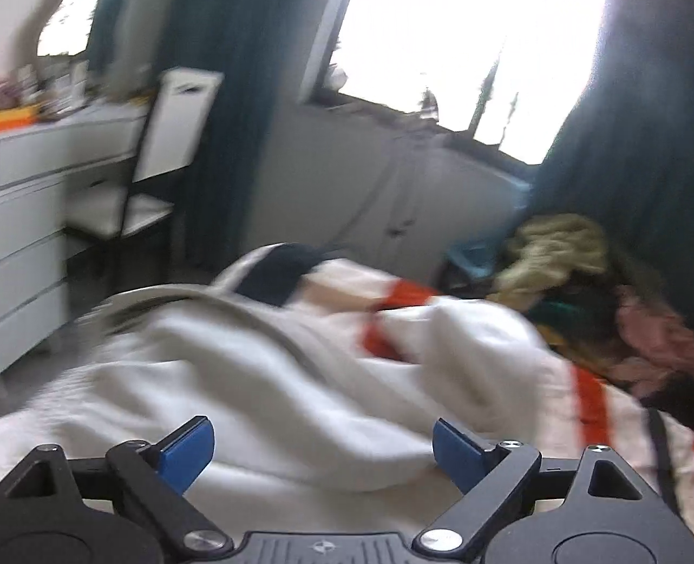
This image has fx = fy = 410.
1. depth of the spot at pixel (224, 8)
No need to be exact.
148 centimetres
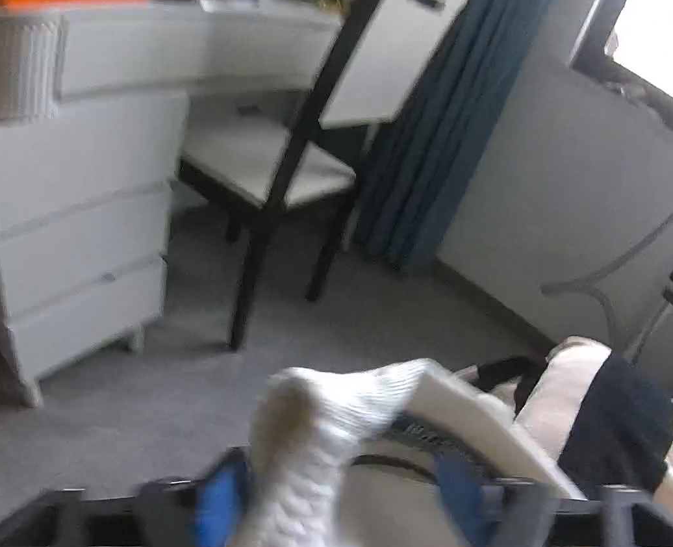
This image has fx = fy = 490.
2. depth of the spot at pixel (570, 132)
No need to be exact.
130 centimetres
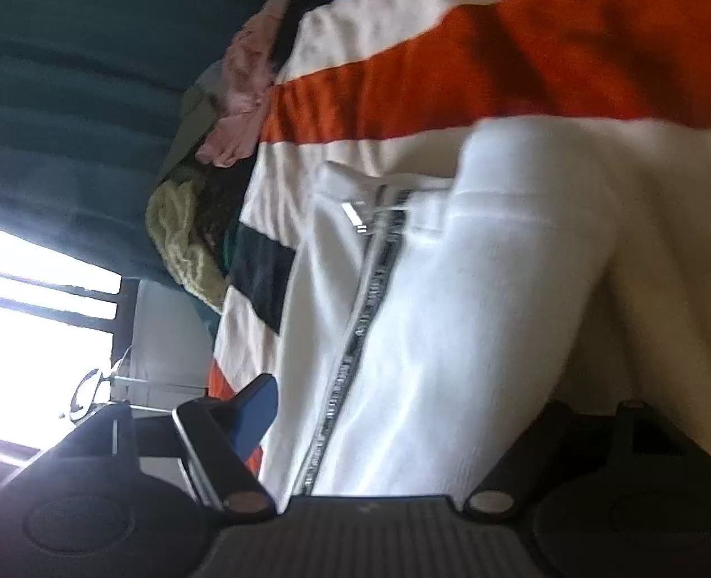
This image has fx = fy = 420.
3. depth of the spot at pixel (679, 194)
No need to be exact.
10 centimetres
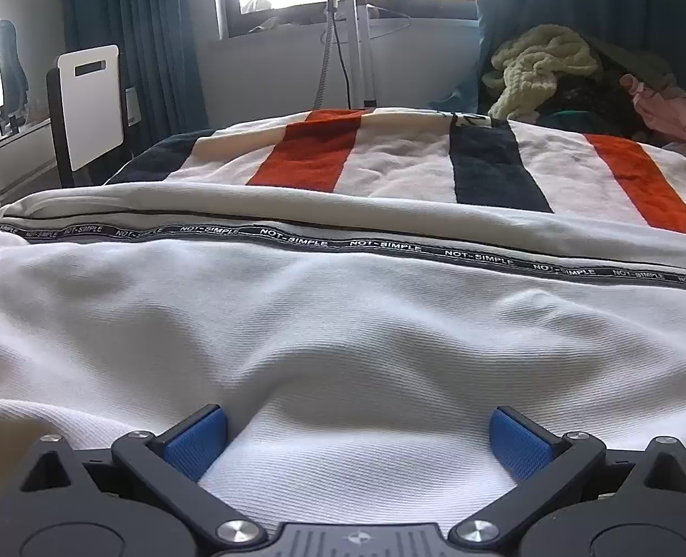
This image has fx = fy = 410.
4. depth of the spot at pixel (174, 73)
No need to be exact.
147 centimetres
